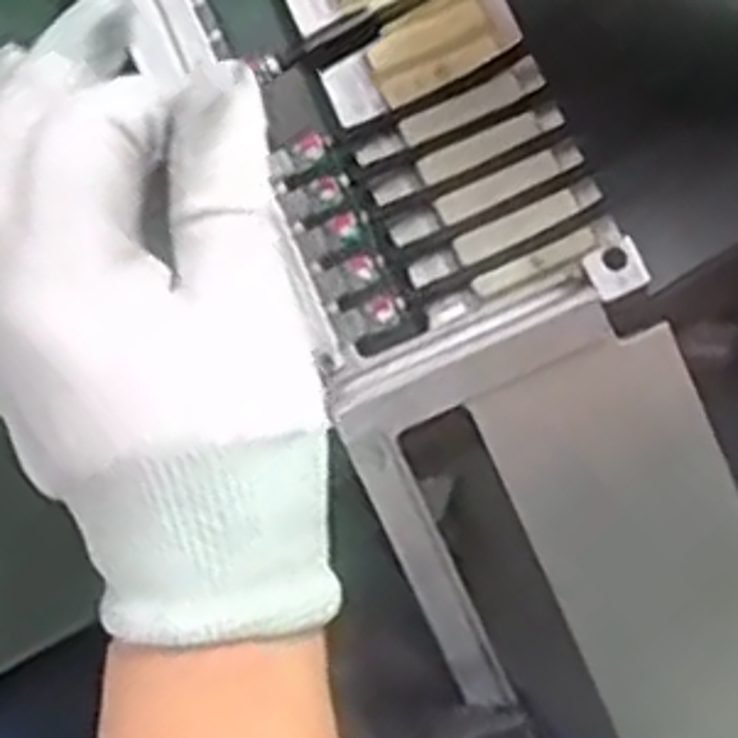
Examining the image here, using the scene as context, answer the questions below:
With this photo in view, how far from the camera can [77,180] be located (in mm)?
300

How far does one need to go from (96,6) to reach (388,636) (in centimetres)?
18.7

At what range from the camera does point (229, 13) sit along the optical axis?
38.9cm

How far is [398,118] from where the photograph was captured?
14.54 inches

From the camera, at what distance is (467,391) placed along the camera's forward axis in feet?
1.141

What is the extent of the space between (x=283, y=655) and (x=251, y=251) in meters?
0.088

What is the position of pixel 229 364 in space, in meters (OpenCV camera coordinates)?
(-0.030, -0.001, 0.306)

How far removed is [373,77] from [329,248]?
0.165 ft

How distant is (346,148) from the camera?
14.63 inches

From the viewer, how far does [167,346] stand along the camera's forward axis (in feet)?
0.989

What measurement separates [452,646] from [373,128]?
139 mm

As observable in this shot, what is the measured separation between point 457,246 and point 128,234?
0.094 m

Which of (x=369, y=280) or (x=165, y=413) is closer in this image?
(x=165, y=413)

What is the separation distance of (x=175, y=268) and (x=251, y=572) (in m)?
0.068

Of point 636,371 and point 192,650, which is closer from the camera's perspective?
point 192,650

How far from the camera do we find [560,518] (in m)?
0.357

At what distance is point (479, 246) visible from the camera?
36.0 cm

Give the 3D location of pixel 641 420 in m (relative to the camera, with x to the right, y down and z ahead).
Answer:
(0.071, 0.013, 0.352)

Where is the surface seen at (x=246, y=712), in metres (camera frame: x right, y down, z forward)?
(-0.025, 0.072, 0.300)

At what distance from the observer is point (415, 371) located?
34.8 centimetres
